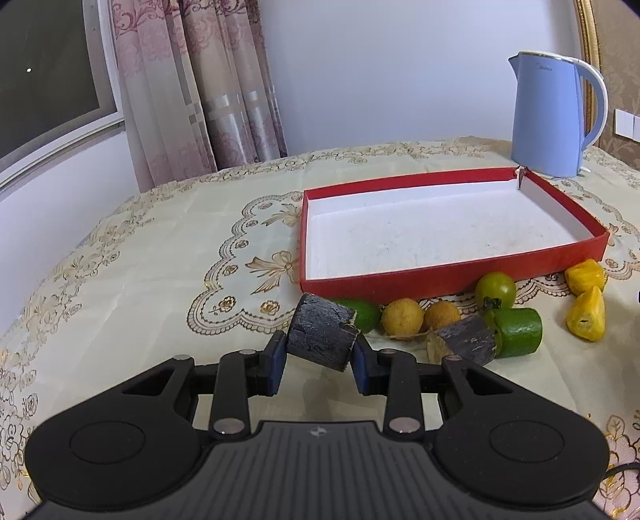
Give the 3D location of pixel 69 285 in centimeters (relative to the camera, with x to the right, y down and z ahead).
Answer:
(-38.6, 3.0, 34.7)

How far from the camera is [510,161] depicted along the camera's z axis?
0.469 meters

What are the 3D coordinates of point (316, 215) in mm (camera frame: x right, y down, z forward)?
(-2, -63, 372)

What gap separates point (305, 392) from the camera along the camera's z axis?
180 mm

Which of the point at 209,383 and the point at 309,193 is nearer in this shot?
the point at 209,383

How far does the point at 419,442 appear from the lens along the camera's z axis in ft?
0.184

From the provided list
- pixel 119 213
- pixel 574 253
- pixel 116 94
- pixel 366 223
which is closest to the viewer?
pixel 574 253

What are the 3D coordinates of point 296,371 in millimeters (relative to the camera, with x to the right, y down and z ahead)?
(-15, 72, 194)

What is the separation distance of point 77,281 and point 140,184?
2.109 feet

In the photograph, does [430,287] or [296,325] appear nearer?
[296,325]

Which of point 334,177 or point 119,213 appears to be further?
point 119,213

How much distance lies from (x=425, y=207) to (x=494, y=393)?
304 mm

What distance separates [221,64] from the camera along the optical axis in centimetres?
76.8

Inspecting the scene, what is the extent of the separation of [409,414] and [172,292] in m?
0.290

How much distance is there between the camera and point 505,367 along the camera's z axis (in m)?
0.163

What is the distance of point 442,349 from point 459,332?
15mm

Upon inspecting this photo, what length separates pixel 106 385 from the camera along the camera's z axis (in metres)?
0.195

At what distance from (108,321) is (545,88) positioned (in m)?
0.726

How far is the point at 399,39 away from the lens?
912mm

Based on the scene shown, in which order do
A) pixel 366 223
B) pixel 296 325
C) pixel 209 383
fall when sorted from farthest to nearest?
1. pixel 366 223
2. pixel 296 325
3. pixel 209 383

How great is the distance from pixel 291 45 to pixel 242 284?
1.235 meters

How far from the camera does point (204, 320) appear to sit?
0.824 feet

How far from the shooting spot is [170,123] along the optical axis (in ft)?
2.456
